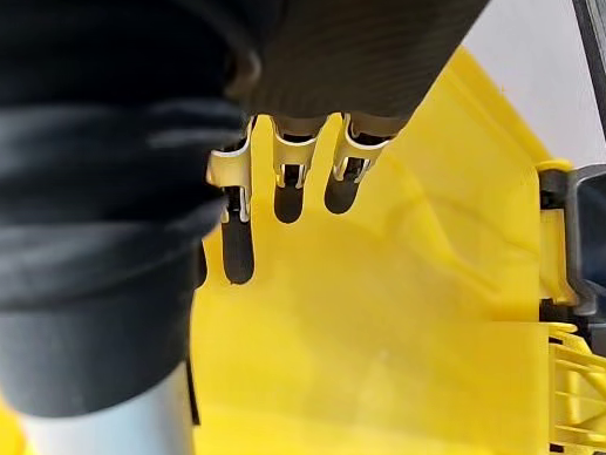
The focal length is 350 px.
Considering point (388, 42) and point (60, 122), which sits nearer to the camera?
point (60, 122)

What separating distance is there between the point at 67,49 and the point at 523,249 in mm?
384

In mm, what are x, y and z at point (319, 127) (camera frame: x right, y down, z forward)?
(5, -33, 117)

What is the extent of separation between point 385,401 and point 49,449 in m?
0.222

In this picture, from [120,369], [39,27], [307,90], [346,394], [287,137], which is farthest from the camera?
[346,394]

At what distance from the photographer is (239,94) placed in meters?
0.067

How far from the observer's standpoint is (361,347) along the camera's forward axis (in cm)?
23.3

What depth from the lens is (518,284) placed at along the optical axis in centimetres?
33.6

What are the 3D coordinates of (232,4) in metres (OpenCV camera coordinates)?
(-0.011, -0.033, 0.052)

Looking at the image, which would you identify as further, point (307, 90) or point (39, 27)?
point (307, 90)

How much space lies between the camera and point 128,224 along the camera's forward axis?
0.050 m

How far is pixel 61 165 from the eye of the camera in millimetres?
43

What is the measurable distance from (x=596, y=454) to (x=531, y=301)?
0.399 feet

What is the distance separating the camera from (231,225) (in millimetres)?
143

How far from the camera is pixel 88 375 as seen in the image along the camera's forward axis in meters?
0.054

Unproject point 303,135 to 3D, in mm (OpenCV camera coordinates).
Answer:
(-1, -31, 122)

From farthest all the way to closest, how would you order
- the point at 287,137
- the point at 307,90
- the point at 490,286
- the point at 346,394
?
the point at 490,286 > the point at 346,394 > the point at 287,137 > the point at 307,90

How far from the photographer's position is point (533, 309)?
13.26 inches

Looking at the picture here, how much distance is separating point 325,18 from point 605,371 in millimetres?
379

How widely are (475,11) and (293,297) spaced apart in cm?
16.3

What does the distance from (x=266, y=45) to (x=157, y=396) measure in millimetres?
67

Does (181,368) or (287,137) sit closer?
(181,368)

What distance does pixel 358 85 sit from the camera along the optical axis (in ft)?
0.268
